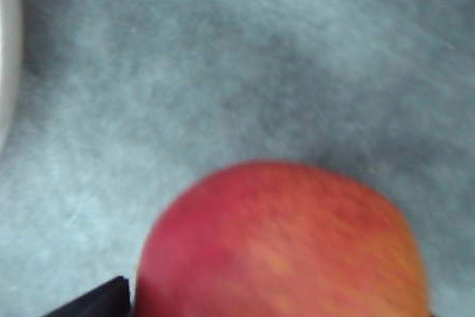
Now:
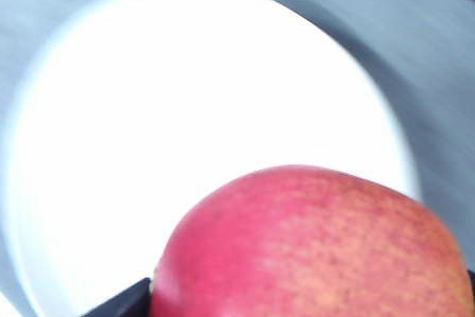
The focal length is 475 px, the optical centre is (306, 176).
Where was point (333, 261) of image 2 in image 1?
moved
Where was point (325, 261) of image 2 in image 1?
moved
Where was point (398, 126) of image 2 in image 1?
out of view
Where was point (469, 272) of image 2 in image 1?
on the gripper
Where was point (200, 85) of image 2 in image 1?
out of view
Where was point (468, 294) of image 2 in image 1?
on the gripper
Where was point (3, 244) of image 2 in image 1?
out of view
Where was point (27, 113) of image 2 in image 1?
out of view
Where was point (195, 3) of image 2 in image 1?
out of view
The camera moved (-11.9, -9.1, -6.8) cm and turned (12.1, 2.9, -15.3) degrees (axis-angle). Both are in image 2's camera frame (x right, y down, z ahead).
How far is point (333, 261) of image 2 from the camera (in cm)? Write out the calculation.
In image 1: it moved, so can't triangulate
Depth: about 8.7 cm
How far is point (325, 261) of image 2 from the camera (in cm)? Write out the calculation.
In image 1: it moved, so can't triangulate
Depth: about 8.7 cm
